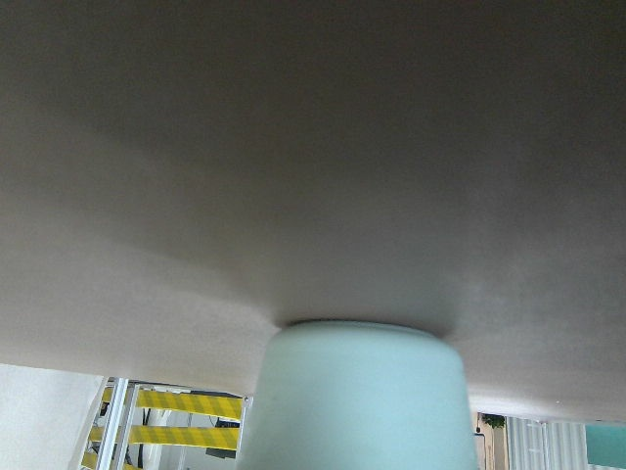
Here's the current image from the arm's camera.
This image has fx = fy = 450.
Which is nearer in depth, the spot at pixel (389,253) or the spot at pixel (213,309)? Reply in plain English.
Between the spot at pixel (389,253) and the spot at pixel (213,309), the one that comes first in depth is the spot at pixel (389,253).
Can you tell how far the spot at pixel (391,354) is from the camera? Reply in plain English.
The spot at pixel (391,354) has a depth from the camera of 11 cm.
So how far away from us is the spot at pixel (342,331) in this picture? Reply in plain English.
The distance from the camera to the spot at pixel (342,331) is 11 cm.
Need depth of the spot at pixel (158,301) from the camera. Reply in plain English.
The camera is separated from the spot at pixel (158,301) by 12 cm.
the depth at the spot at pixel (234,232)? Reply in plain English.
The distance from the camera to the spot at pixel (234,232) is 7 cm.
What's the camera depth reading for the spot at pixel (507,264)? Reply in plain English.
The distance from the camera to the spot at pixel (507,264) is 7 cm.
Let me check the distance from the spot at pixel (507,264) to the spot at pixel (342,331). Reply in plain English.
Going straight from the spot at pixel (507,264) to the spot at pixel (342,331) covers 5 cm.
